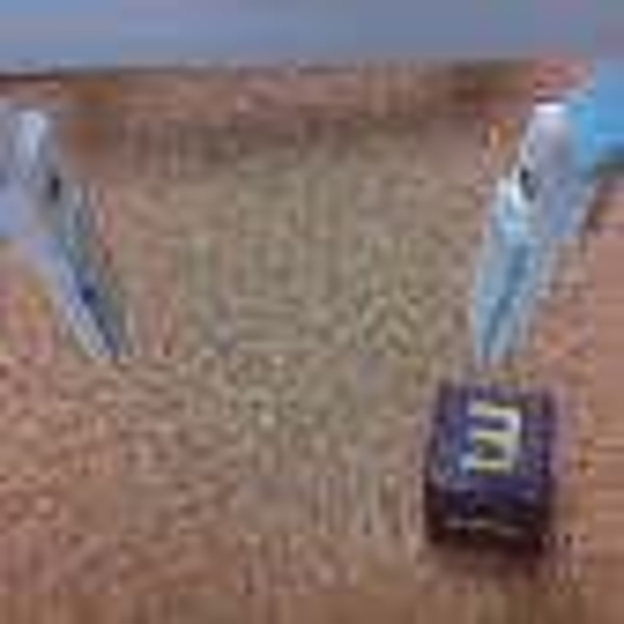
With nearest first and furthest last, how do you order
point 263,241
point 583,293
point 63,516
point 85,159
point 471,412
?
1. point 471,412
2. point 63,516
3. point 583,293
4. point 263,241
5. point 85,159

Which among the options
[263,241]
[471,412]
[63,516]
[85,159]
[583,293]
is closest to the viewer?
[471,412]

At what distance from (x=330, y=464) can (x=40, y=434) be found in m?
0.108

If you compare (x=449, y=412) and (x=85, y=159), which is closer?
(x=449, y=412)

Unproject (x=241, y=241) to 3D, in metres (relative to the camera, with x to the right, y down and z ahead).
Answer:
(-0.034, -0.031, 0.339)

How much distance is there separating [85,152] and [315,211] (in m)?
0.131

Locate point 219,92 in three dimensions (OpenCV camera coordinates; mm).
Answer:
(-53, -116, 412)

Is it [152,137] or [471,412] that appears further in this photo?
[152,137]

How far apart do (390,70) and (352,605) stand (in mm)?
274

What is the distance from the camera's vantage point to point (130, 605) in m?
0.243

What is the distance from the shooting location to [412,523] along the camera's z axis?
247 mm

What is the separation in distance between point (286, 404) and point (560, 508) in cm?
9.9

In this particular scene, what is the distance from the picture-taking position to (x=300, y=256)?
329 millimetres

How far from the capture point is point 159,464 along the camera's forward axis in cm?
27.3

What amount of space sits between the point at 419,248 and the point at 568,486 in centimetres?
11.6

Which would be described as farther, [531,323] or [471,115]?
[471,115]

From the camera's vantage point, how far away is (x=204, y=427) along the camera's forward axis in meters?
0.281

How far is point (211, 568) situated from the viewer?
24.7 centimetres

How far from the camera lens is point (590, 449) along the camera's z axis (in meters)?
0.254

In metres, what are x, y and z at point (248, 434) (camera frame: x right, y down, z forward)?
(-0.025, 0.043, 0.277)

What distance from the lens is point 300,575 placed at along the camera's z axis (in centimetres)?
24.2

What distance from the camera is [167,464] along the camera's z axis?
273 millimetres

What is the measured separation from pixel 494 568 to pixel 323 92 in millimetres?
256
